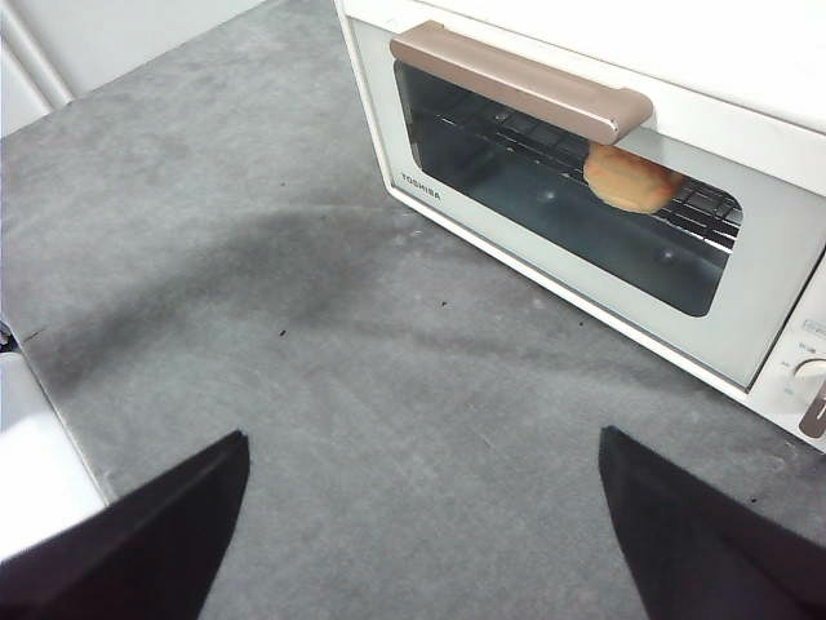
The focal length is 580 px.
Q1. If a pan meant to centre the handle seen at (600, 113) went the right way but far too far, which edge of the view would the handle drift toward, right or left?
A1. Left

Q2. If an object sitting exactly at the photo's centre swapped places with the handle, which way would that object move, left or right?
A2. Right

